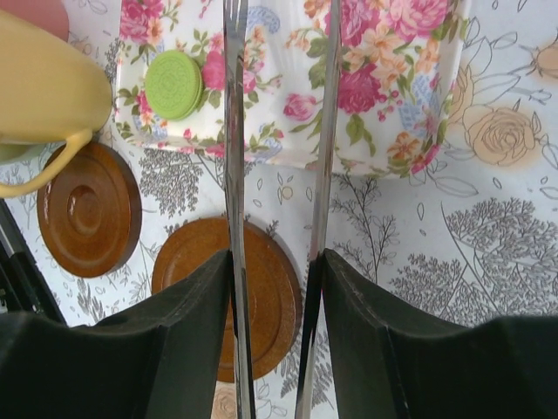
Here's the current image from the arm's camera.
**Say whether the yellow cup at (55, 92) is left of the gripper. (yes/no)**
Yes

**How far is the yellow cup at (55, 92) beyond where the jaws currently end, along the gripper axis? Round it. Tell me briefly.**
Approximately 12 centimetres.

